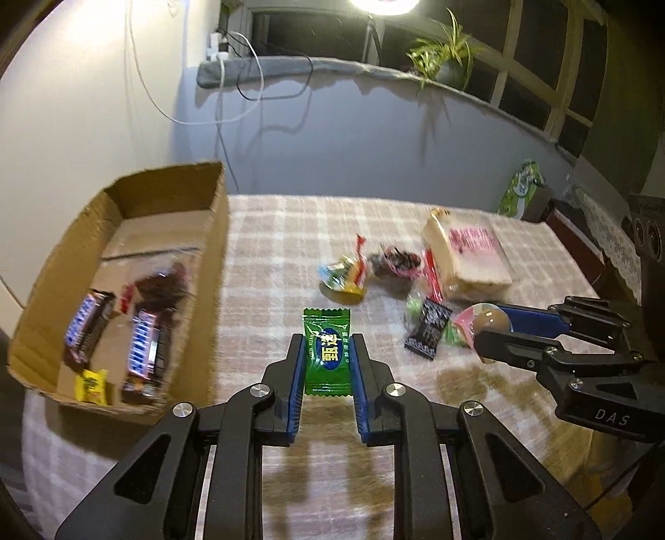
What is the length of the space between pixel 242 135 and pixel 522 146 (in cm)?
96.8

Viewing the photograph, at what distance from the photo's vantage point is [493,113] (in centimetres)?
57.9

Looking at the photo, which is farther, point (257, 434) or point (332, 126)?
point (332, 126)

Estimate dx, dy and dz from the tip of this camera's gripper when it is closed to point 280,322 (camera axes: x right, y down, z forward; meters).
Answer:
(-0.037, 0.002, 0.065)

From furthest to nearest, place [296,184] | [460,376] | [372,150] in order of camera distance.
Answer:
1. [296,184]
2. [372,150]
3. [460,376]

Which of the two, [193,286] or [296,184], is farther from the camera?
[296,184]

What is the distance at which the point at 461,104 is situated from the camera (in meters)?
0.569

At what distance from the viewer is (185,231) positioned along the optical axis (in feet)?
0.817

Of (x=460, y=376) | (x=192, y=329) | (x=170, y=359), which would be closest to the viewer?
(x=192, y=329)

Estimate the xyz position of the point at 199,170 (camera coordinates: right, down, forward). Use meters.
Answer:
(-0.144, -0.119, 0.246)

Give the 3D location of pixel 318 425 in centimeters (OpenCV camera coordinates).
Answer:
(-0.6, 9.5, 14.4)

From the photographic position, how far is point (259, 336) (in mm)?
185

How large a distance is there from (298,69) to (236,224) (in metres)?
0.505

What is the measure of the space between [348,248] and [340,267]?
0.051 meters

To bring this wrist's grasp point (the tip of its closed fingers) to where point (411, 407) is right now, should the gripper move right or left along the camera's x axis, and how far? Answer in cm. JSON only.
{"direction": "right", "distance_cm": 2.6}

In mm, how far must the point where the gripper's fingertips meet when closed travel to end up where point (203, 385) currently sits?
83

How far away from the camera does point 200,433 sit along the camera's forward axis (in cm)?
6.2

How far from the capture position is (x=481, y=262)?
9.03 inches

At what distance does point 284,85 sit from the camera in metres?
0.516

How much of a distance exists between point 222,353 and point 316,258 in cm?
12.7

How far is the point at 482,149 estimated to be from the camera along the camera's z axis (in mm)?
678

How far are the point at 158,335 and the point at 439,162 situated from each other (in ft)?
2.802

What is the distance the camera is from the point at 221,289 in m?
0.210

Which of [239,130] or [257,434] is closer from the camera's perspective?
[257,434]

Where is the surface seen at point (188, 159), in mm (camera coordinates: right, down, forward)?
(-403, -338, 606)

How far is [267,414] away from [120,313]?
0.626 feet

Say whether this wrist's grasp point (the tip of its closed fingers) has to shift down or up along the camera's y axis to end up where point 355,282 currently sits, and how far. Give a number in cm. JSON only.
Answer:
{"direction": "up", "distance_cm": 2.9}
